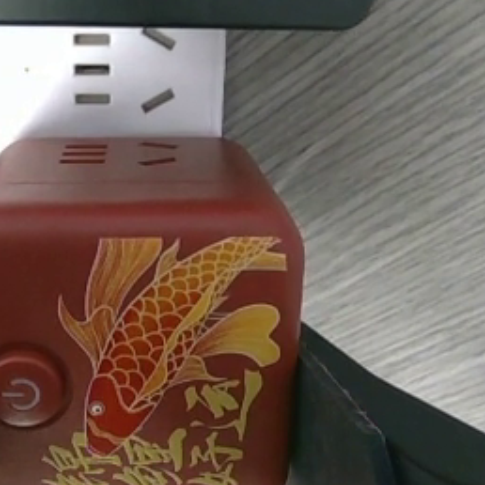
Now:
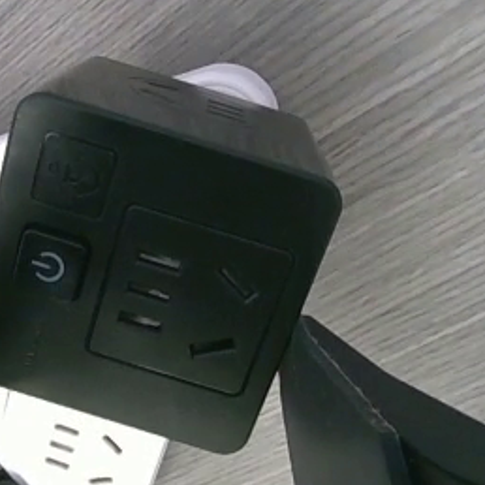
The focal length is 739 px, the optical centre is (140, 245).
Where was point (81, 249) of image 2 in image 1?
moved
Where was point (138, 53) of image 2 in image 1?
out of view
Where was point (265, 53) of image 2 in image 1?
out of view
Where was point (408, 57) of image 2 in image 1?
out of view
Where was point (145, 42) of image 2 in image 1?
out of view
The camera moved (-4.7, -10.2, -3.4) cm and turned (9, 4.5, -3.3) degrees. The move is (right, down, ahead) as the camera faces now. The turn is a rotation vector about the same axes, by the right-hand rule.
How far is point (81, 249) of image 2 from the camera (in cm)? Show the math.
Match in image 1: it moved, so can't triangulate
Estimated depth ≈ 13.0 cm
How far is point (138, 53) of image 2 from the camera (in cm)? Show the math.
Match in image 1: out of view, so can't triangulate
Estimated depth ≈ 21.9 cm
